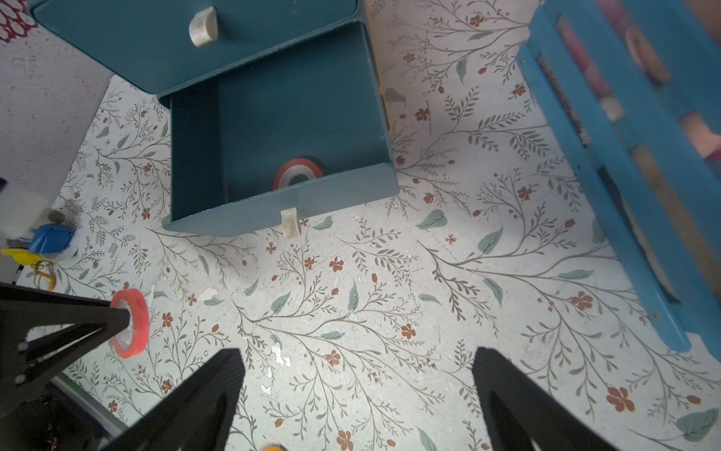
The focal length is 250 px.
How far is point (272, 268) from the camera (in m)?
0.327
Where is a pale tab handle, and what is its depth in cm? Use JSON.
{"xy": [204, 24], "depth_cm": 15.3}
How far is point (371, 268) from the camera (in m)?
0.293
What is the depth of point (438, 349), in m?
0.259
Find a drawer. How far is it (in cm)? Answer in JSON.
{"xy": [133, 35], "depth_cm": 16.8}
